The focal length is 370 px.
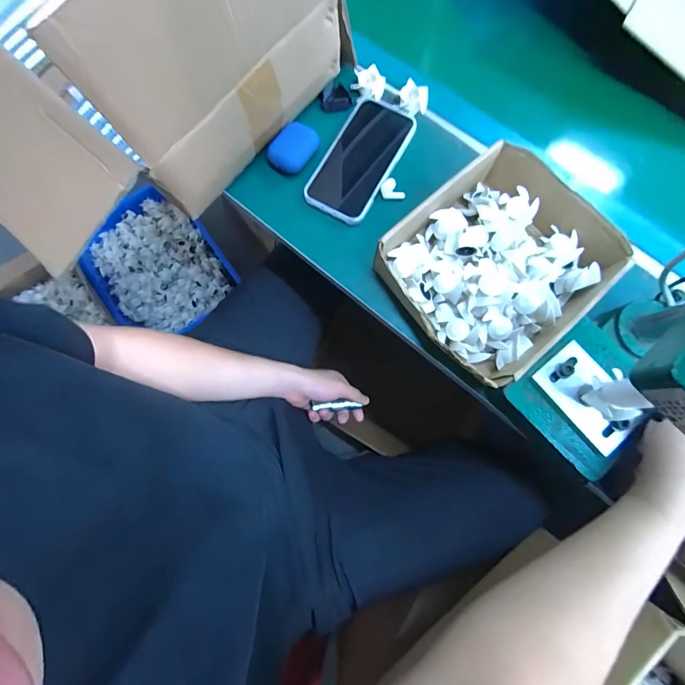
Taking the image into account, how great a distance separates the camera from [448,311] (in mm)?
414

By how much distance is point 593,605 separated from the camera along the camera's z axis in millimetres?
291

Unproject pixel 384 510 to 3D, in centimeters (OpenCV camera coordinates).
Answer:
(5.8, 23.3, 50.8)

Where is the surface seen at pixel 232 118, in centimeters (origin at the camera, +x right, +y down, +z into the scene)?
(-11.1, -22.5, 36.9)

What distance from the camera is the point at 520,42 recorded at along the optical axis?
607 millimetres

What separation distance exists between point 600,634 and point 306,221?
486 mm

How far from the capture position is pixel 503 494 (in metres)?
0.485

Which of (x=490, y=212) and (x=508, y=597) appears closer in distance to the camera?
(x=508, y=597)

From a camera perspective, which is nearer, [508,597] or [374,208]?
[508,597]

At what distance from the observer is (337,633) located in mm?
483

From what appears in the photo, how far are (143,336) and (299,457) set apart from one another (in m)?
0.269

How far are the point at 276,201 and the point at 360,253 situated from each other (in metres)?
0.126

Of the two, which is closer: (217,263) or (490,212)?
(490,212)

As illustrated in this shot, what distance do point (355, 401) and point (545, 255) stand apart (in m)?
0.338

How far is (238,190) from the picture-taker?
0.468m

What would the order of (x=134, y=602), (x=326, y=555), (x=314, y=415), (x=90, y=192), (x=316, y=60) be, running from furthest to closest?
1. (x=314, y=415)
2. (x=326, y=555)
3. (x=316, y=60)
4. (x=90, y=192)
5. (x=134, y=602)

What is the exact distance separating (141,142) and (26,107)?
6.58 inches

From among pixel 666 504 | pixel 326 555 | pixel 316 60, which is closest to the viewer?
pixel 666 504

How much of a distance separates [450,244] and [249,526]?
358mm

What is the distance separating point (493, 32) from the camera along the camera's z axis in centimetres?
61.3

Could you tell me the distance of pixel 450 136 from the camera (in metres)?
0.486

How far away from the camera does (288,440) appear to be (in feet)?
1.803

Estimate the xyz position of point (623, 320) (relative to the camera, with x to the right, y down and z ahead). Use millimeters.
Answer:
(300, -24, 392)
